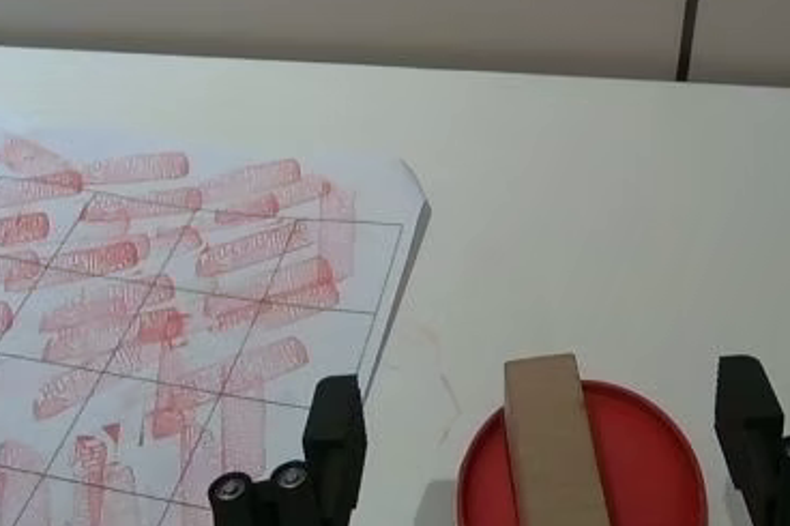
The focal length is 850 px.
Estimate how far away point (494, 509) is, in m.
0.222
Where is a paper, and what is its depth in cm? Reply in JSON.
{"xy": [86, 323], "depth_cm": 27.0}
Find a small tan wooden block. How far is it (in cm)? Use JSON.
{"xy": [559, 497], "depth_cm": 19.0}
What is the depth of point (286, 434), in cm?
24.4
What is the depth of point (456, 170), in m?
0.304
